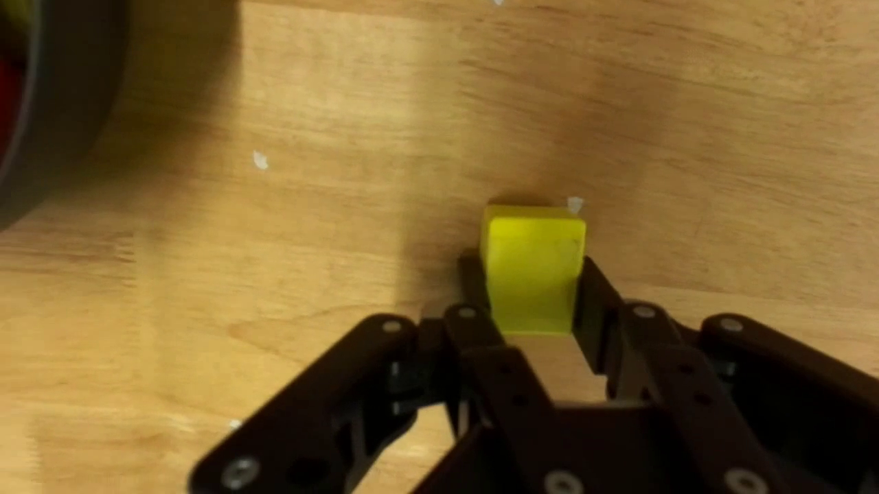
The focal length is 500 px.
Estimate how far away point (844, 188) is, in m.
0.160
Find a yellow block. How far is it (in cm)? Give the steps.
Pixel: (532, 245)
Edge pixels: (529, 333), (534, 207)
Apparent size = √((534 - 529)² + (333 - 207)²) = 126 px
True size ≈ 3.9 cm
Distance from the camera = focal length · true size / apparent size = 500 · 3.9 / 126 = 15.5 cm
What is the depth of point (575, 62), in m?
0.154
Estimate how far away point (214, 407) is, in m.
0.199
